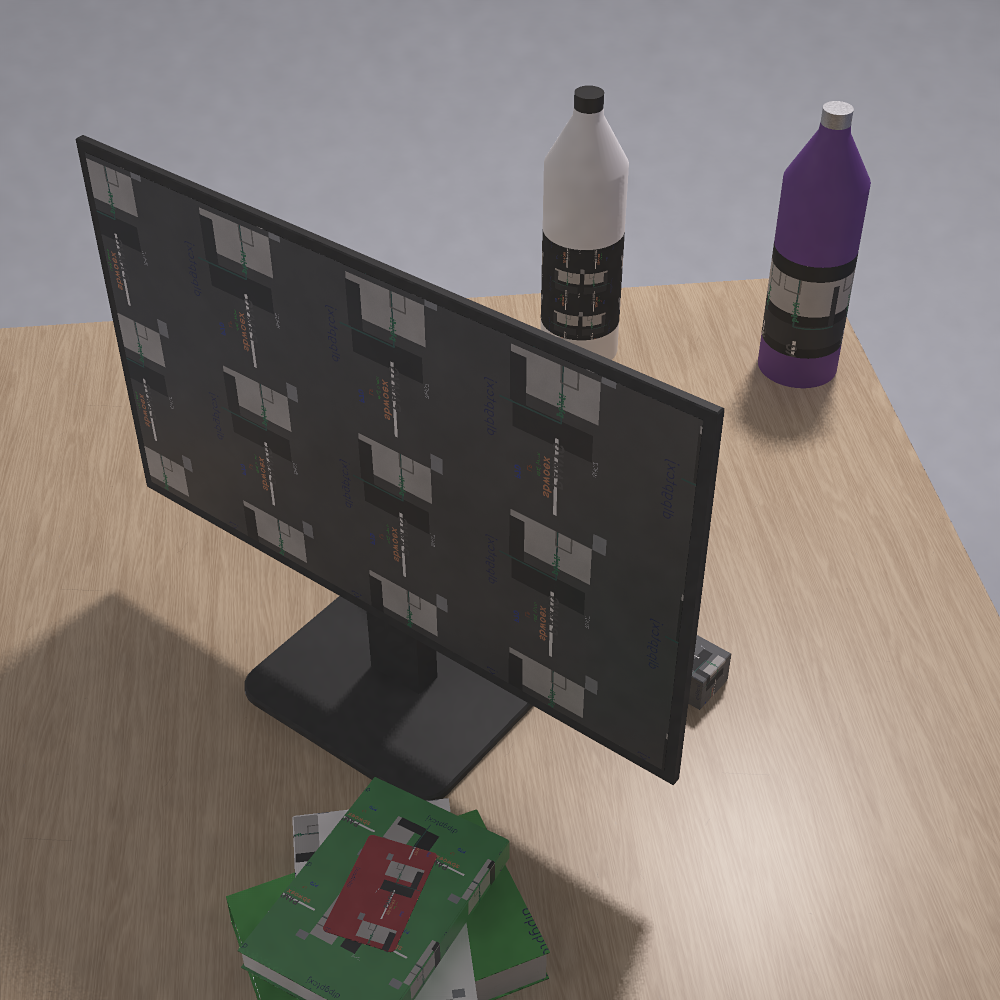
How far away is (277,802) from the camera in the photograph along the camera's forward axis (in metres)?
1.226

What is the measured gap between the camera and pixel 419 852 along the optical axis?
1.093 m

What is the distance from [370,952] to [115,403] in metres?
0.797

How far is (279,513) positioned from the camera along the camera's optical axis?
1.262 metres

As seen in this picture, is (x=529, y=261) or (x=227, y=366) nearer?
(x=227, y=366)

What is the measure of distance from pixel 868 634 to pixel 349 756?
0.485 metres

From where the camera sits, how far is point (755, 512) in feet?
4.899

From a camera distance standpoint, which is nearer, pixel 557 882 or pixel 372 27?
pixel 557 882

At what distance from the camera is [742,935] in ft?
3.716

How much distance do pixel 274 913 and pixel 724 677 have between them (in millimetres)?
460

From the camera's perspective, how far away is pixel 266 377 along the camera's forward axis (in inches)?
45.83

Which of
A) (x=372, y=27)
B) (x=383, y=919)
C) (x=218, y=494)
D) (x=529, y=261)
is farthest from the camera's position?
(x=372, y=27)

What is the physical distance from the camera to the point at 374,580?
4.023 feet

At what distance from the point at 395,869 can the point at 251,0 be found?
3.882 m

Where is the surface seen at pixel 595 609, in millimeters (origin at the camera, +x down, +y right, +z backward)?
(78, 68, -1065)

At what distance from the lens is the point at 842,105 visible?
1.479 m

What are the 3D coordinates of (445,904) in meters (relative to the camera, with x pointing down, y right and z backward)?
(0.286, -0.039, -1.061)
